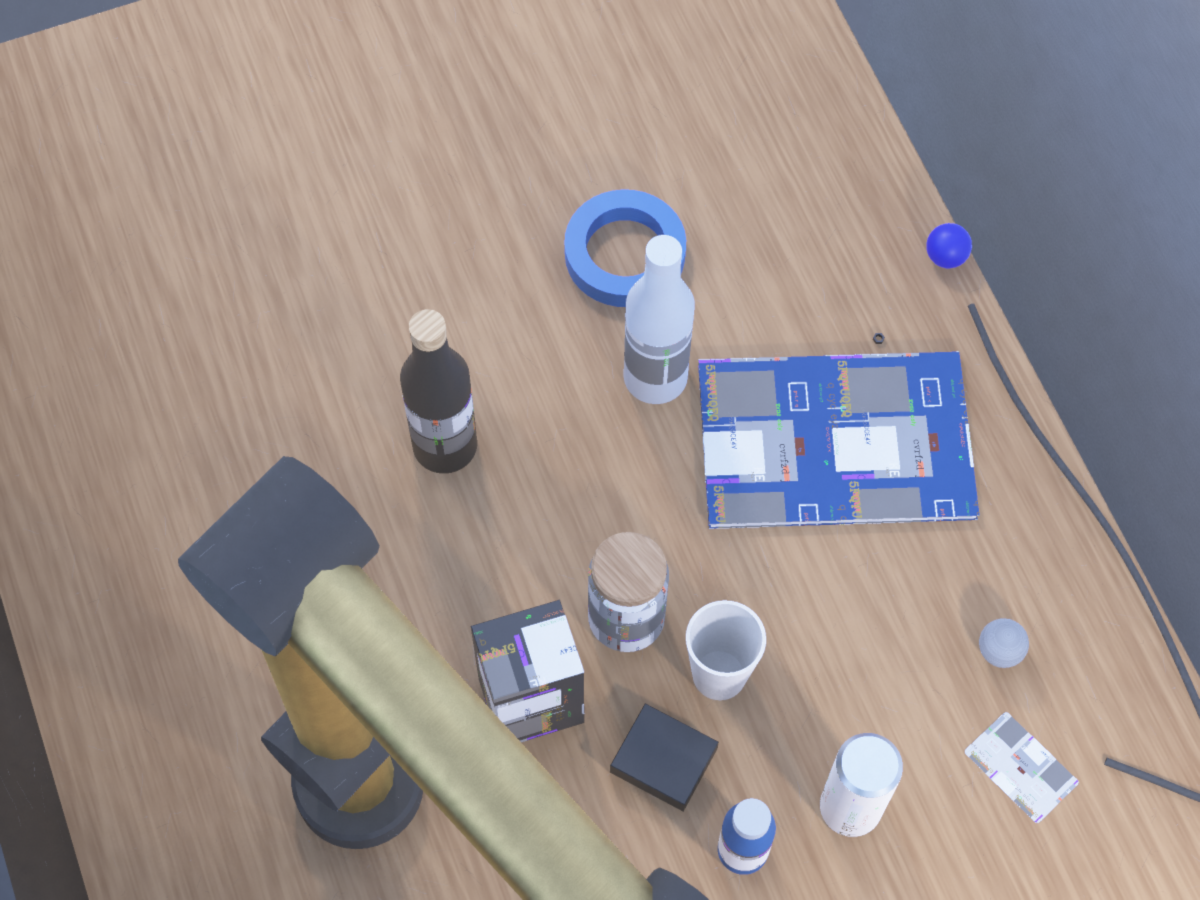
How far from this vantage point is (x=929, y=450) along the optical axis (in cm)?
188.5

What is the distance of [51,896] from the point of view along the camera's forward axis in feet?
5.07

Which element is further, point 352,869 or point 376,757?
point 352,869

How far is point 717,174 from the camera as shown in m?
2.02

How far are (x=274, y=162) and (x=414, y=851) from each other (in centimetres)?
70.2

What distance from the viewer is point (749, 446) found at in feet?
6.19

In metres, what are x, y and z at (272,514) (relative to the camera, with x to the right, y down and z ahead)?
(-0.196, 0.039, 1.231)

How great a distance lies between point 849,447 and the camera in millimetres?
1886

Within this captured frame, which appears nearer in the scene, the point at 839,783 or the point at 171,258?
the point at 839,783

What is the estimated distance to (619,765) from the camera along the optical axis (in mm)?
1747

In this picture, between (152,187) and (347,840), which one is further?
(152,187)

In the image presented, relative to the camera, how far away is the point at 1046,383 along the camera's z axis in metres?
2.53

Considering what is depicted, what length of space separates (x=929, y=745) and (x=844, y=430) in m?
0.30

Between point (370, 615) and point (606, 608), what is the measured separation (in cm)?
50.8

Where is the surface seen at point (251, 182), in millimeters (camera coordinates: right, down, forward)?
(-341, -261, 2013)

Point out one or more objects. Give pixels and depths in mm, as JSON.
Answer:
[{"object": "bottle", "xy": [746, 837], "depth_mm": 1646}]

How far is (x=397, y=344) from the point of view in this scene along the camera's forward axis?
1940 millimetres

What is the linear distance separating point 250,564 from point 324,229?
0.83 m
